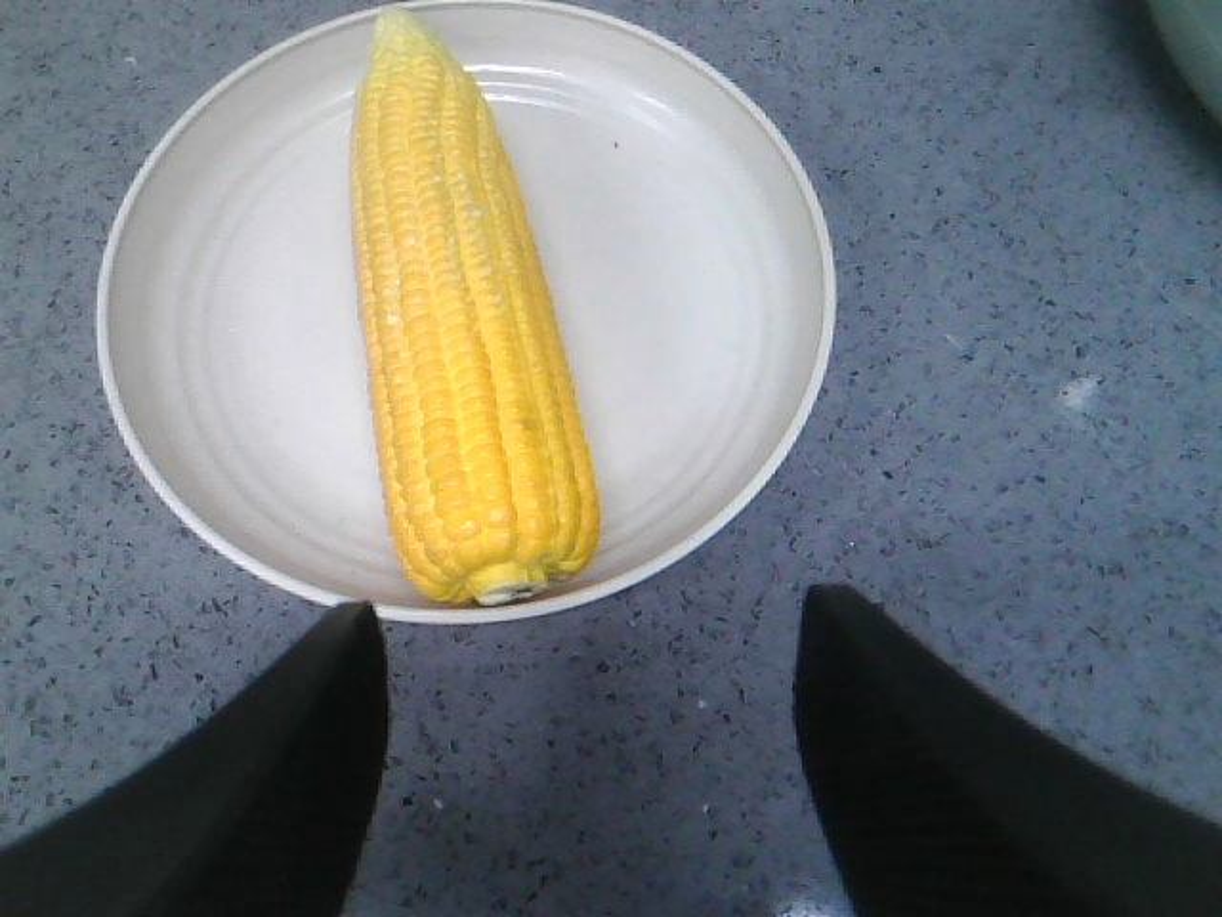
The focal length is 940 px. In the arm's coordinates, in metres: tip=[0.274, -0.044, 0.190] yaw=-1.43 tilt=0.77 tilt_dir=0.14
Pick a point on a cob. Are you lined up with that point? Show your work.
Cob: at (485, 467)
Spot straight below the gripper: (575, 722)
Offset right in the image ≈ -0.021 m
Offset up in the image ≈ 0.048 m
Image right, in the arm's axes = (cos(yaw), sin(yaw)) = (cos(-1.43), sin(-1.43)) = (0.140, -0.990)
Image up, in the arm's axes = (-sin(yaw), cos(yaw)) = (0.990, 0.140)
Move = offset right × image right + offset up × image up = -0.021 × (0.140, -0.990) + 0.048 × (0.990, 0.140) = (0.045, 0.028) m
Goal = tip + move = (0.274, -0.044) + (0.045, 0.028) = (0.319, -0.016) m
Distance to move = √(0.045² + 0.028²) = 0.053 m
Lined up (within 0.02 m)? 0.053 ≥ 0.02, so no
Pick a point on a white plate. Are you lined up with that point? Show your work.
White plate: at (673, 205)
Spot straight below the gripper: (575, 722)
Offset right in the image ≈ 0.027 m
Offset up in the image ≈ 0.151 m
Image right, in the arm's axes = (cos(yaw), sin(yaw)) = (cos(-1.43), sin(-1.43)) = (0.140, -0.990)
Image up, in the arm's axes = (-sin(yaw), cos(yaw)) = (0.990, 0.140)
Move = offset right × image right + offset up × image up = 0.027 × (0.140, -0.990) + 0.151 × (0.990, 0.140) = (0.153, -0.006) m
Goal = tip + move = (0.274, -0.044) + (0.153, -0.006) = (0.427, -0.050) m
Distance to move = √(0.153² + (-0.006)²) = 0.153 m
Lined up (within 0.02 m)? 0.153 ≥ 0.02, so no
